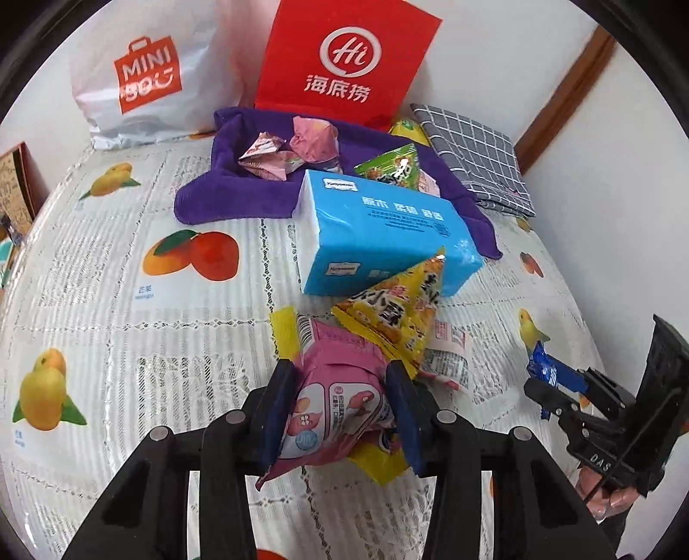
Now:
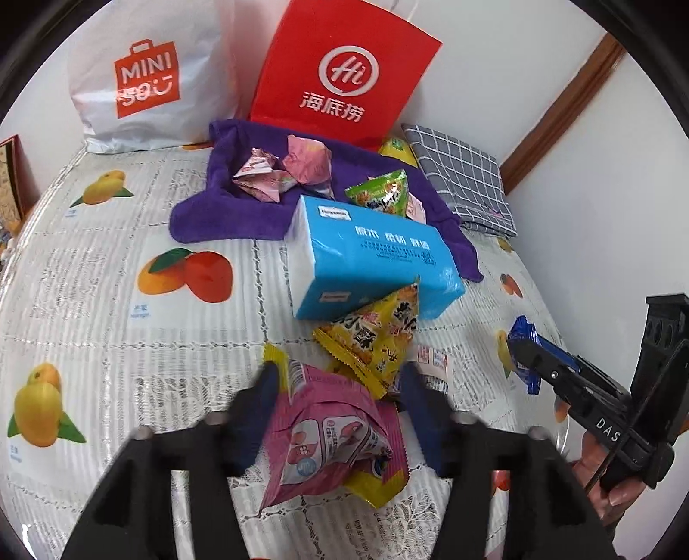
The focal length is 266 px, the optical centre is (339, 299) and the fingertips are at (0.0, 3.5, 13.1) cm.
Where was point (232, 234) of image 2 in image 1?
[238, 214]
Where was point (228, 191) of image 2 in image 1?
[232, 171]
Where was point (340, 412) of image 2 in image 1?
[351, 380]
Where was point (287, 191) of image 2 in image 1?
[295, 171]
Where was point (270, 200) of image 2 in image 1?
[277, 179]
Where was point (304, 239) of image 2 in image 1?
[309, 210]
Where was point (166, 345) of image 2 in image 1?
[169, 324]
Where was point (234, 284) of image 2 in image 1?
[240, 262]
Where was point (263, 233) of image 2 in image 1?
[270, 211]
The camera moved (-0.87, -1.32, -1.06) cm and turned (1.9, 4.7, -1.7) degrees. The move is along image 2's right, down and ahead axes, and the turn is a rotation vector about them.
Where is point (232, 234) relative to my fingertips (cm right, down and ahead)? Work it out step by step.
In image 1: (238, 214)
Lens distortion: too large to triangulate
Depth by eye ≈ 22.3 cm
Right of the camera ≈ -9.8 cm
Down from the camera ≈ -5.8 cm
Offset = (right, down, depth) - fingertips = (-9.8, -5.8, 22.3) - (0.0, 3.5, 13.1) = (-9.8, -9.3, 9.2) cm
Would closing now pinch that exact spot? no
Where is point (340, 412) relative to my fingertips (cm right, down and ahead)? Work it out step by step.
In image 1: (351, 380)
Lens distortion: small
Without the rotation = (351, 380) rotated by (-1.9, -4.7, 1.7) degrees = (327, 390)
Disparity in y = 390 - 412 = -22 px
Pixels from centre = 390 - 299 = 91 px
Depth = (focal length · move down - pixels from centre · move ahead) / disparity = (266 · (-1.32) - 91 · (-1.06)) / (-22) = (-351.12 - (-96.46)) / (-22) = -254.66 / (-22) = 11.6 cm
Right of the camera ≈ 0.1 cm
Down from the camera ≈ 5.3 cm
Offset = (right, down, depth) - fingertips = (0.1, 5.3, 11.6) - (0.0, 3.5, 13.1) = (0.1, 1.8, -1.5) cm
Would closing now pinch that exact spot? maybe
